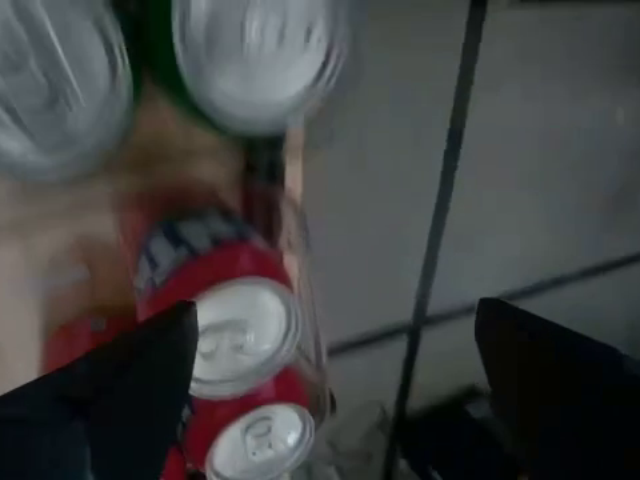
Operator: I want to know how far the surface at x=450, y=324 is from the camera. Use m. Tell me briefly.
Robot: 1.76 metres or so.
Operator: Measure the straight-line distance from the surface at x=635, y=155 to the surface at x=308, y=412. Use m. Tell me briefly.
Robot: Somewhere around 2.24 metres.
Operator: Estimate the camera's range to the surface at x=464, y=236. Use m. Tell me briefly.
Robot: Estimated at 1.60 metres.
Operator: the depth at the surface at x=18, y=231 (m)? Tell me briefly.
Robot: Looks like 0.22 metres.
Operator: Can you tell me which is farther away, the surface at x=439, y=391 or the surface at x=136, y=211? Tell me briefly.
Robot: The surface at x=439, y=391, it's more distant.
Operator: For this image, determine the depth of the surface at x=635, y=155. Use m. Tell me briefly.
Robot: Roughly 1.95 metres.
